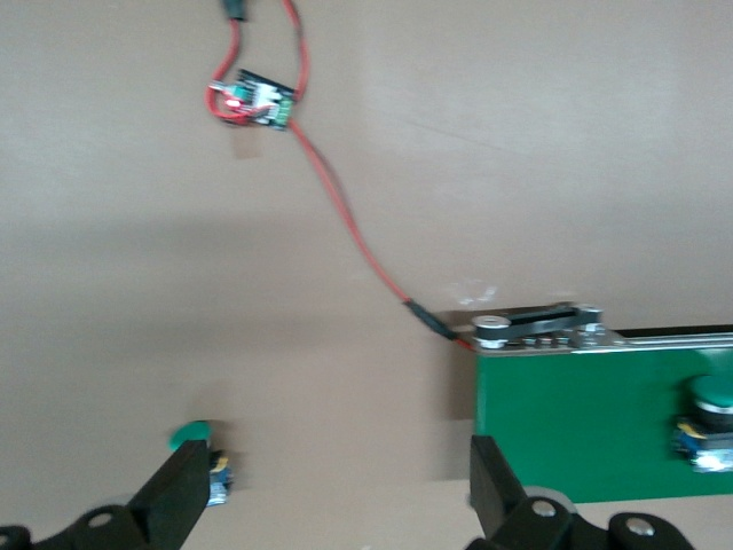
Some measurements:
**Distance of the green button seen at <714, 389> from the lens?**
Approx. 38.2 cm

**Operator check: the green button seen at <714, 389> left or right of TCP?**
Right

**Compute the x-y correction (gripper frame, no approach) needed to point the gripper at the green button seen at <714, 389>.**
Right: 30.9 cm / down: 5.1 cm

